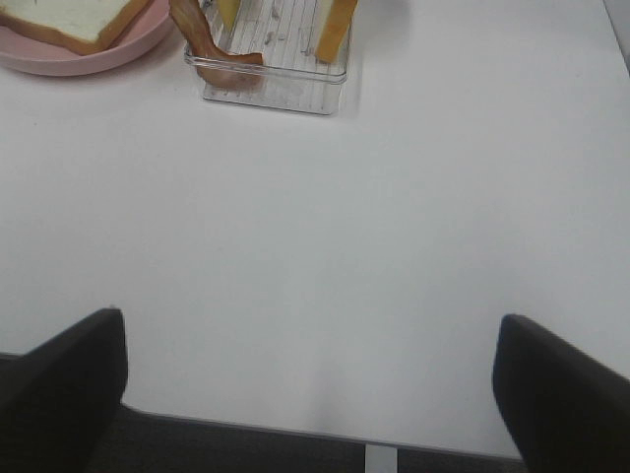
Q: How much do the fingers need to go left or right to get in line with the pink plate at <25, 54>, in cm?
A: Left: 24.6 cm
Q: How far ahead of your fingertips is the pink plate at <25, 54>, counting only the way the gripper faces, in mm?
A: 361 mm
